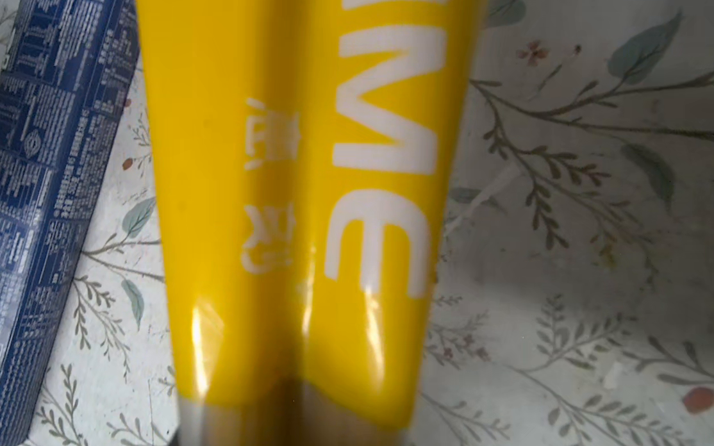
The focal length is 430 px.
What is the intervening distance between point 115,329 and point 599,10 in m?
0.278

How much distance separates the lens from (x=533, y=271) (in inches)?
7.59

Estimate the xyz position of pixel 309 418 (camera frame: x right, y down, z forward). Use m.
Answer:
(-0.008, 0.026, 0.066)

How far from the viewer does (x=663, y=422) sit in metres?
0.184

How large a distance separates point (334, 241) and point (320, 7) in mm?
31

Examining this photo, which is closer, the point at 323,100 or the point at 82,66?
the point at 323,100

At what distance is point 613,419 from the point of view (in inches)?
7.38

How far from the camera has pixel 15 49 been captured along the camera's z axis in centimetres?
21.2

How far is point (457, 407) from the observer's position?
7.81 inches

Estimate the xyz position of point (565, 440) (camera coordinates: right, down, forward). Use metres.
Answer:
(0.078, 0.076, 0.191)

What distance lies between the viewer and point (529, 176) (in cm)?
19.3

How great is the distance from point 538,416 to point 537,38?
0.145 metres

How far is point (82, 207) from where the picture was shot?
22.8cm

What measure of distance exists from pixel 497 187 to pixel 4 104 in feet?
0.861

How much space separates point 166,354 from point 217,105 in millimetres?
203

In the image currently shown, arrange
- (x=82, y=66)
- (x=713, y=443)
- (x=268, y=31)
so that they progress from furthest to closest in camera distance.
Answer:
(x=82, y=66)
(x=713, y=443)
(x=268, y=31)

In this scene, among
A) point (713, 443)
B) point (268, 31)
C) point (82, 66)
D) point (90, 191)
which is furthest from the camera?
point (90, 191)

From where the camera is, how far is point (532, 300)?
19.3 cm

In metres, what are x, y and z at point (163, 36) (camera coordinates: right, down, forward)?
(-0.030, -0.027, 0.061)

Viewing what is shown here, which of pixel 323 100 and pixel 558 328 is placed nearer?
pixel 323 100

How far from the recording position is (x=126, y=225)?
23.3 cm

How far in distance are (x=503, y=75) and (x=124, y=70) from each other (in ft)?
0.661

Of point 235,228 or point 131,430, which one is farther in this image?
point 131,430
